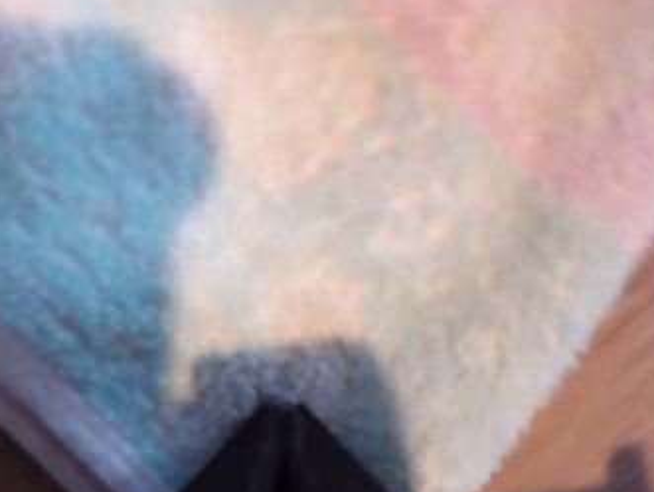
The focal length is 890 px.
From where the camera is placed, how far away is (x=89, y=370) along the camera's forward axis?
111mm

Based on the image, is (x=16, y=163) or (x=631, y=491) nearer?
(x=16, y=163)

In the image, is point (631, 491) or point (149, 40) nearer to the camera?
point (149, 40)

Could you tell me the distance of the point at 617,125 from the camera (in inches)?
5.42

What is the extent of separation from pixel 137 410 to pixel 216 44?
0.051 m

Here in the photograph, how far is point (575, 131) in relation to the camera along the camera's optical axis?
13.6 centimetres

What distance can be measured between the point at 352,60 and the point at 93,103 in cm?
3.7

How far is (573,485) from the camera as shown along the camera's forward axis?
13.7 centimetres

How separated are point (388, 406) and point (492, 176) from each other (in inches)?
1.43

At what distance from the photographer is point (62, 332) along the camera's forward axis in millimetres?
111

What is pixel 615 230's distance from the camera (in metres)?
0.136

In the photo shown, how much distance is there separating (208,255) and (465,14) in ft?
0.172

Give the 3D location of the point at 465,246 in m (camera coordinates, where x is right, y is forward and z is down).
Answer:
(0.020, 0.129, 0.000)

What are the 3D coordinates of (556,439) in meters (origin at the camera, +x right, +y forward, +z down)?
(0.034, 0.137, 0.029)

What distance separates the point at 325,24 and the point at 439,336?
47 mm

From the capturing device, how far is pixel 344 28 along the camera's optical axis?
0.128 metres

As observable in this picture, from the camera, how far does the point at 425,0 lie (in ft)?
0.432

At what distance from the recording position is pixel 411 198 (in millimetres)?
128

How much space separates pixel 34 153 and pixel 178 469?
0.147ft

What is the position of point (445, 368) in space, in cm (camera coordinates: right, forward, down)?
(1.6, 12.6, 1.7)
